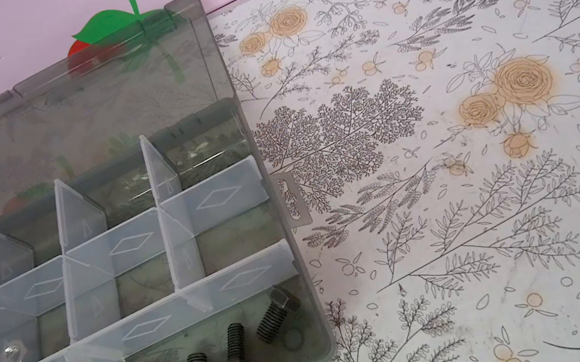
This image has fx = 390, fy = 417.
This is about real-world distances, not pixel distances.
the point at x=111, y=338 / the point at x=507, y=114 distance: 31.7 cm.
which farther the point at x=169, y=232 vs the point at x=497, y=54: The point at x=497, y=54.
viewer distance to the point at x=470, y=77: 32.1 cm.
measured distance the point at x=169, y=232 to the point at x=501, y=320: 21.9 cm.
